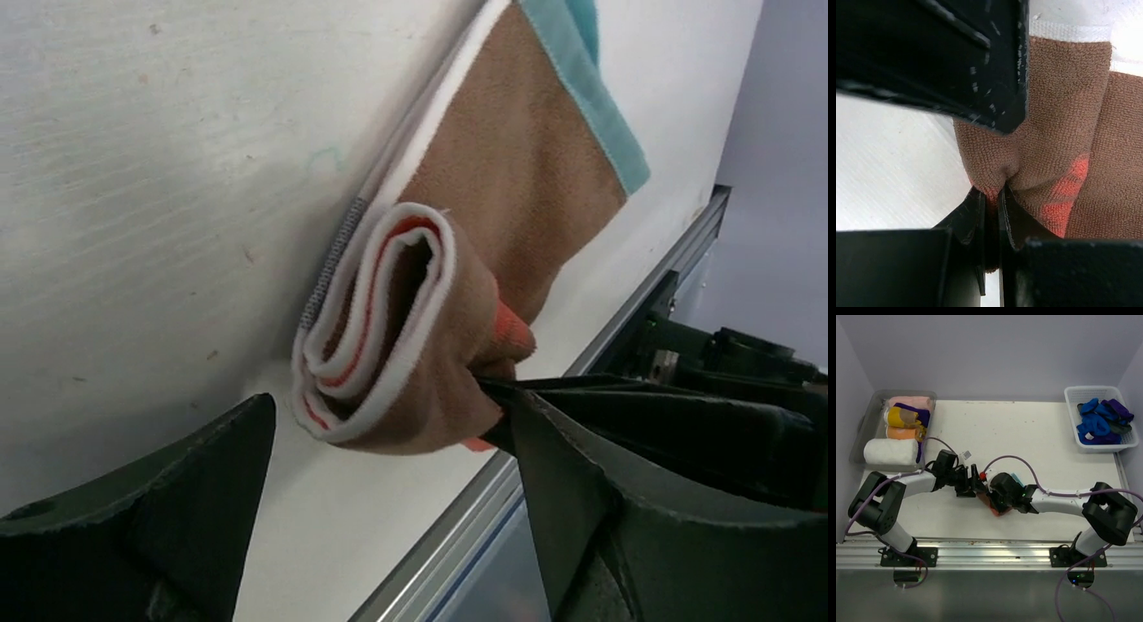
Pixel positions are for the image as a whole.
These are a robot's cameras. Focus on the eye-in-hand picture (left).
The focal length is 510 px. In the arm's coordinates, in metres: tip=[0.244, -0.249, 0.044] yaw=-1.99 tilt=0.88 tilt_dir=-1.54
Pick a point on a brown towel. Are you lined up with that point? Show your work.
Brown towel: pixel (427, 311)
Spot straight below the gripper: (394, 398)
Offset right in the image ≈ 0.005 m
Offset up in the image ≈ 0.030 m
Image right, in the arm's axes = (cos(yaw), sin(yaw)) = (cos(-1.99), sin(-1.99)) = (-0.407, -0.913)
Image up, in the arm's axes = (-sin(yaw), cos(yaw)) = (0.913, -0.407)
Move = offset right × image right + offset up × image up = 0.005 × (-0.407, -0.913) + 0.030 × (0.913, -0.407) = (0.025, -0.017) m
Target = tip + move = (0.244, -0.249) + (0.025, -0.017) = (0.269, -0.266) m
Distance to move = √(0.025² + (-0.017)²) = 0.030 m
Lined up (within 0.02 m)? 0.030 ≥ 0.02, so no
